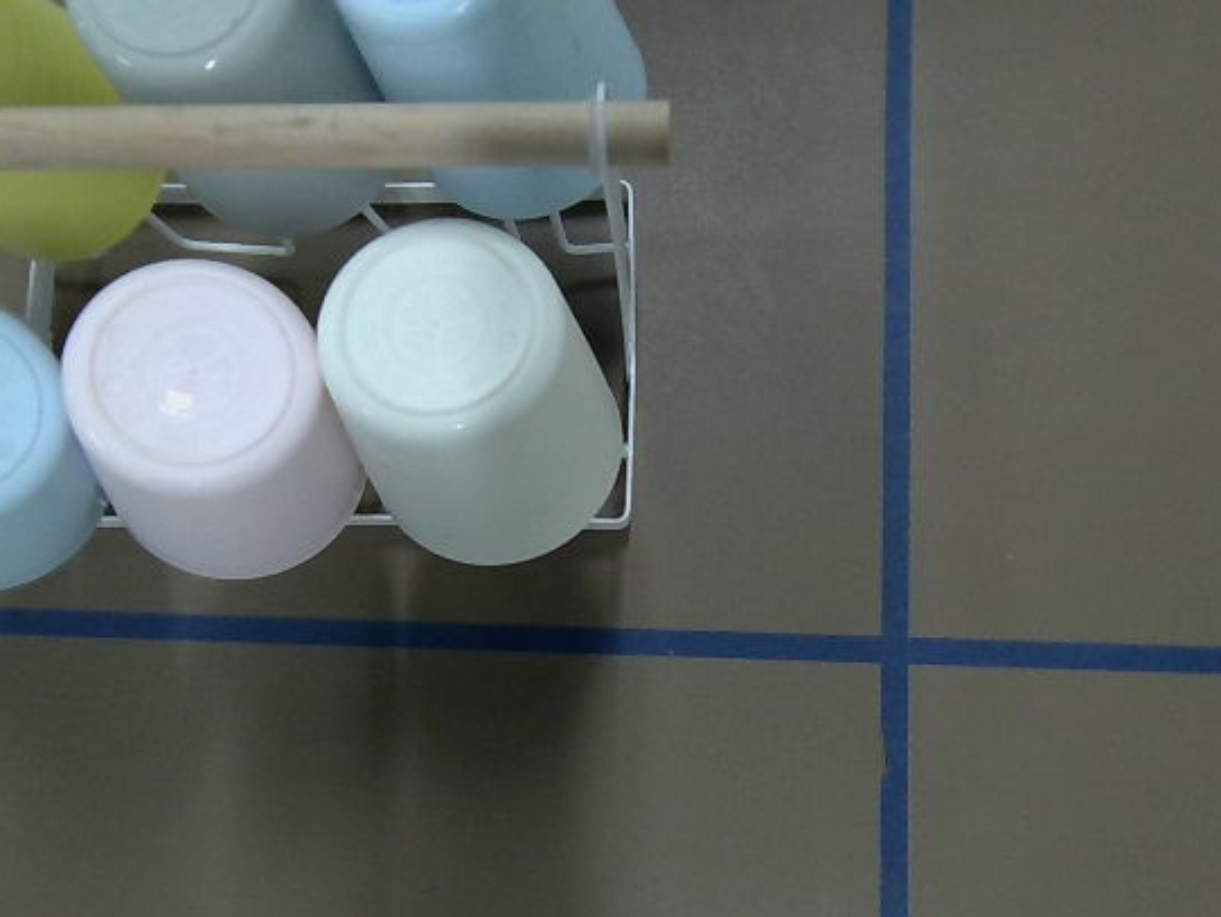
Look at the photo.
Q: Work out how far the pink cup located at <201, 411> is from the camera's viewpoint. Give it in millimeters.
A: Around 234 millimeters.
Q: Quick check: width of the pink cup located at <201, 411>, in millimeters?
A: My estimate is 52 millimeters.
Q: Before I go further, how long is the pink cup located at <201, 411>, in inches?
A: My estimate is 3 inches.
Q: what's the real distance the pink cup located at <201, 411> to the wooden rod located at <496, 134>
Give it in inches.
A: The distance is about 4 inches.
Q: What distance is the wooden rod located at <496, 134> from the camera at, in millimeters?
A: It's about 224 millimeters away.
